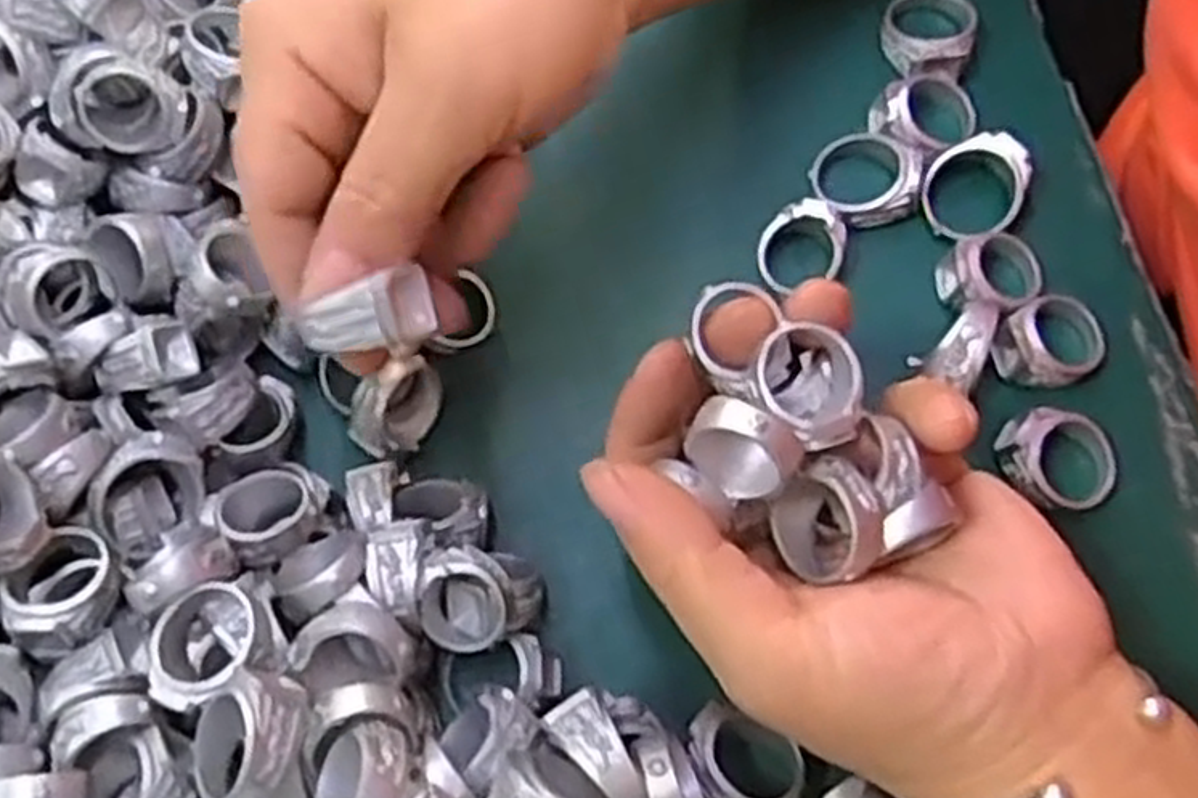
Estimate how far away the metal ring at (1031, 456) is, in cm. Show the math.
Endpoints: (995, 458), (1117, 458)
Physical span ≈ 3.1 cm
Apparent span = 1117 − 995 = 122 px
Focal length ≈ 1150 px
Depth = focal length × physical span ÷ apparent span = 1150 × 3.1 ÷ 122 = 29.2 cm
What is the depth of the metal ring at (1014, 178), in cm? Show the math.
Endpoints: (921, 184), (1031, 184)
Physical span ≈ 3.0 cm
Apparent span = 1031 − 921 = 110 px
Depth = focal length × physical span ÷ apparent span = 1150 × 3.0 ÷ 110 = 31.4 cm
